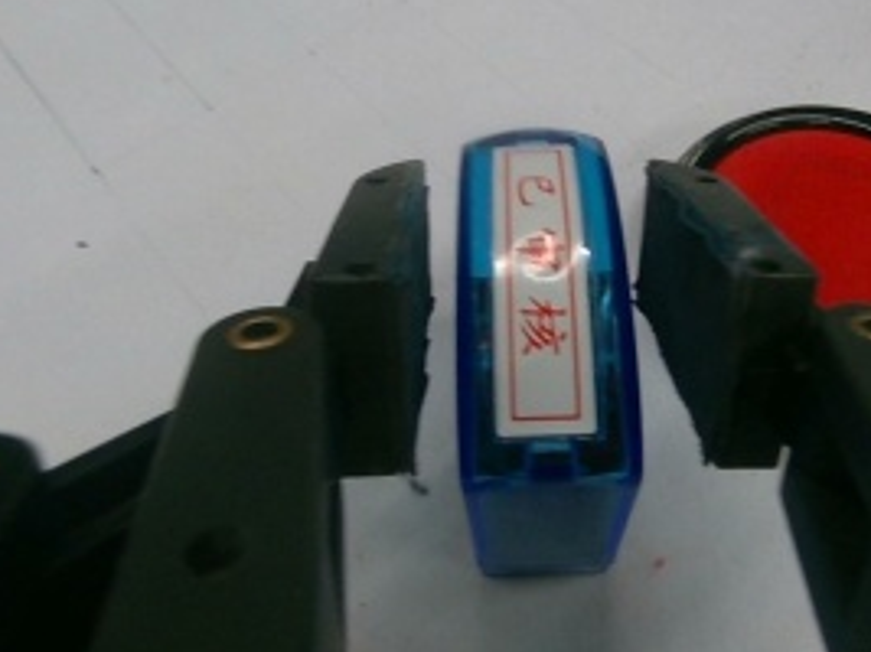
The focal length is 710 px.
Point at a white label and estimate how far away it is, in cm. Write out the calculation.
Pixel: (543, 373)
Opposite edges: (493, 293), (584, 288)
Span in pixels = √((584 − 493)² + (293 − 288)²) = 91 px
Real span ≈ 1.0 cm
Distance = focal length × real span ÷ span in pixels = 710 × 1.0 ÷ 91 = 7.8 cm
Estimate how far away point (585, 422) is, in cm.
7.3
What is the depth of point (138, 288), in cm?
14.8
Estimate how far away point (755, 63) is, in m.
0.178
